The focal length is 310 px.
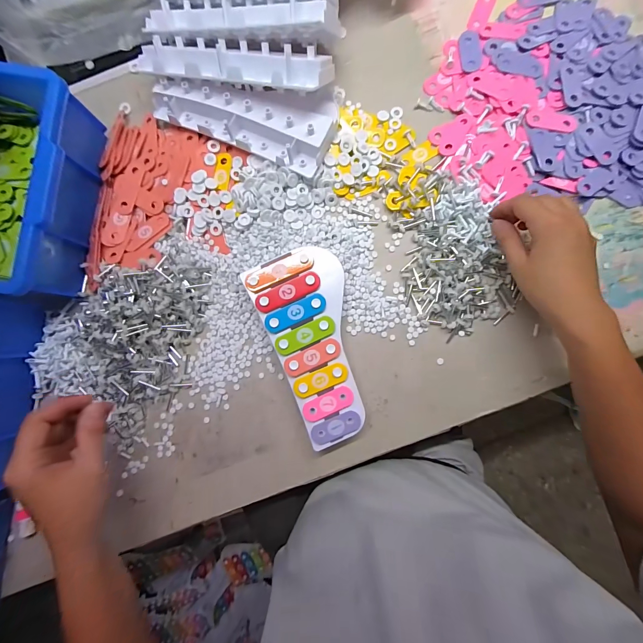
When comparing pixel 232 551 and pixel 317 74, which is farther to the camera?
pixel 232 551

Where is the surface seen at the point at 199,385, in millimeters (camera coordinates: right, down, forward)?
(-160, 84, 404)

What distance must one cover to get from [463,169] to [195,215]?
346mm

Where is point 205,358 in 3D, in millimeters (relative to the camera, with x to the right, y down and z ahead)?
(-152, 48, 406)

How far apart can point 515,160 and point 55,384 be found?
2.182ft

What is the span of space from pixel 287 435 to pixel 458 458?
265 mm

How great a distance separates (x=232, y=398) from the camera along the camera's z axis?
1.320 feet

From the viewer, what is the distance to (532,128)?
0.385m

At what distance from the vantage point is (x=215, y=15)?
353mm

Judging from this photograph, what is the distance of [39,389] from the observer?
405 millimetres

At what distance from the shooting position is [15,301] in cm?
37.3

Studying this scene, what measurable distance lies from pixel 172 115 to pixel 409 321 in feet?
1.324

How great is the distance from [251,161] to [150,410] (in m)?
0.352

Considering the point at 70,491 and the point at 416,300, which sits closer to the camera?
the point at 70,491

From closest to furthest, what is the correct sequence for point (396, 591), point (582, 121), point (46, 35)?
point (396, 591) < point (582, 121) < point (46, 35)

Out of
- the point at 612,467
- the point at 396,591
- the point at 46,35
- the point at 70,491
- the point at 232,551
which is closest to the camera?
the point at 396,591

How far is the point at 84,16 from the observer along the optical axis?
430mm

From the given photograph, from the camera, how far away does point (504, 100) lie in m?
0.394

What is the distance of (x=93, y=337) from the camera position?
0.382 metres

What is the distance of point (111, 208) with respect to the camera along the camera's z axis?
1.345ft

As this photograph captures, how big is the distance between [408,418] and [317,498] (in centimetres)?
16.9

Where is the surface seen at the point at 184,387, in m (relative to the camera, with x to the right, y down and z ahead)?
(-0.180, 0.087, 0.406)
